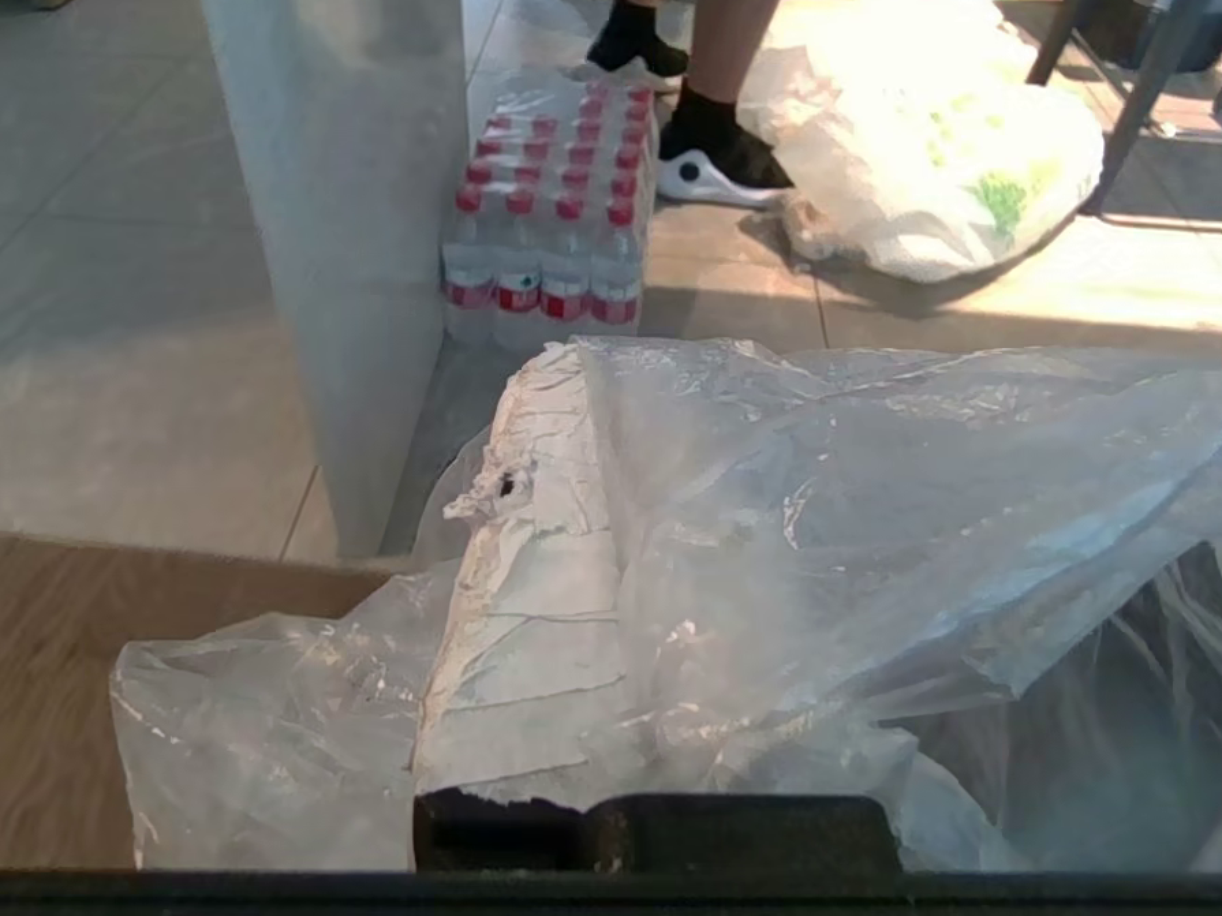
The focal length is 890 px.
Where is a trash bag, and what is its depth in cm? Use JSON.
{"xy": [942, 174], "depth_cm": 121.7}
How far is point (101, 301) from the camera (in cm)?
127.4
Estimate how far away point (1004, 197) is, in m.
1.248
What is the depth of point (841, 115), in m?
1.264
